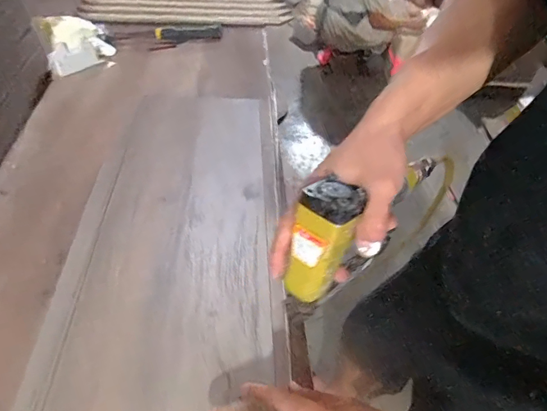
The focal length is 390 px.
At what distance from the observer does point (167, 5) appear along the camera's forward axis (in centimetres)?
207.6

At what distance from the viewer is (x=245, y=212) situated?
1.688 feet

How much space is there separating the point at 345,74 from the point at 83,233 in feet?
8.004

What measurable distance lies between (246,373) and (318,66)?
2657 millimetres

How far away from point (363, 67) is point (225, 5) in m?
0.935

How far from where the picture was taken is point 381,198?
298mm

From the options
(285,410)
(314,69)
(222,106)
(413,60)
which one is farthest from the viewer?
(314,69)

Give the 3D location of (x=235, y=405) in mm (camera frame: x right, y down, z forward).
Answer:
(-34, 179, 337)

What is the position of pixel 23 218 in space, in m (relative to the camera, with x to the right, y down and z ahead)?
(-0.324, 0.017, 0.495)

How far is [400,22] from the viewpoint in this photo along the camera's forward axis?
8.184ft

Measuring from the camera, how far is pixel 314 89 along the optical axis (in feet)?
8.668

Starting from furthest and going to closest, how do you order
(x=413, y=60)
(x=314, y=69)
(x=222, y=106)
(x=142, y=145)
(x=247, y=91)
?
(x=314, y=69) > (x=247, y=91) > (x=222, y=106) > (x=142, y=145) > (x=413, y=60)

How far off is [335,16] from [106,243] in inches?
98.60

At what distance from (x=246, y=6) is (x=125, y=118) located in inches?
74.77

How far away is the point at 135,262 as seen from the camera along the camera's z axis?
1.466 feet

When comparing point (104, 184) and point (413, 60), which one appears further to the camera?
point (104, 184)

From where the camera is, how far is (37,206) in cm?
51.2

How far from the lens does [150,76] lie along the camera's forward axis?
0.810 metres

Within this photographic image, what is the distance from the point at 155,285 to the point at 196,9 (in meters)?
2.076

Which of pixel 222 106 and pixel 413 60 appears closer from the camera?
pixel 413 60

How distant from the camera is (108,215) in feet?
1.601

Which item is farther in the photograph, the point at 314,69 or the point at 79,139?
the point at 314,69

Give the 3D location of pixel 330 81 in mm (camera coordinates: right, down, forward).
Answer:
(371, -807, 2662)
